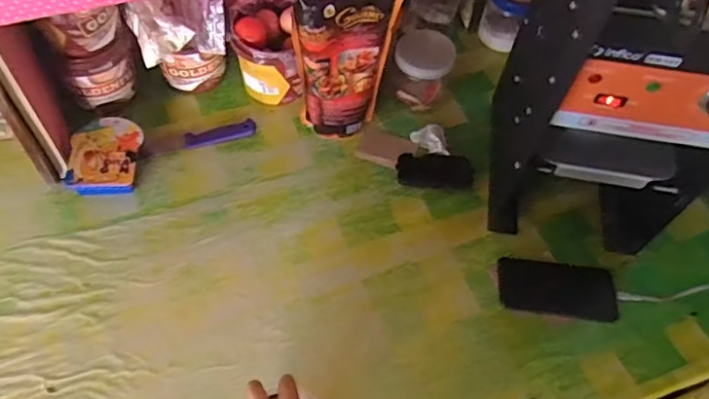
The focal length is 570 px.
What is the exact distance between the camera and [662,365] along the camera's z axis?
0.75 metres

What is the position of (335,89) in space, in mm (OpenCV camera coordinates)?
(-28, -159, 817)

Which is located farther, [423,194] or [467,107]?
[467,107]

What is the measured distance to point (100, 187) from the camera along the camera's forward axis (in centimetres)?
78.7

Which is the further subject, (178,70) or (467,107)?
(467,107)

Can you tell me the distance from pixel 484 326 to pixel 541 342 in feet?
0.24

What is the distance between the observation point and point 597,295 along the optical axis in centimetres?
76.6

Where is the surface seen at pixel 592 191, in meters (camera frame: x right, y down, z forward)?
(0.332, -0.012, 0.814)

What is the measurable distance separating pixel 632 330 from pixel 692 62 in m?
0.37

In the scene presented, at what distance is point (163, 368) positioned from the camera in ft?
2.29

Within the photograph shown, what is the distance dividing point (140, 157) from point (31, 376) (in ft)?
1.12

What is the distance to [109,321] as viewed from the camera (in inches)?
28.12

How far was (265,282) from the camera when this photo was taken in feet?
2.57

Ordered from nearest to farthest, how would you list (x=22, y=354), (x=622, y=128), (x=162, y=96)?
(x=622, y=128) < (x=22, y=354) < (x=162, y=96)

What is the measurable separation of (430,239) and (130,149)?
1.494 feet

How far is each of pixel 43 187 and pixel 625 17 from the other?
0.78m

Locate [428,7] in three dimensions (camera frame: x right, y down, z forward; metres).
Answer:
(0.137, -0.359, 1.063)

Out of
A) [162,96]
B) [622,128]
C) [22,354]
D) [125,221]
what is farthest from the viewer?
[162,96]

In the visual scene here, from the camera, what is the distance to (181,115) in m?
0.92

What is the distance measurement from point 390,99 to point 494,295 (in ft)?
1.18

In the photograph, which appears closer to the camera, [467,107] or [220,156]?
[220,156]

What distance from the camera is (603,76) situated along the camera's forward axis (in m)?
0.57

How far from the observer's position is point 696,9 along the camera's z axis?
0.43m
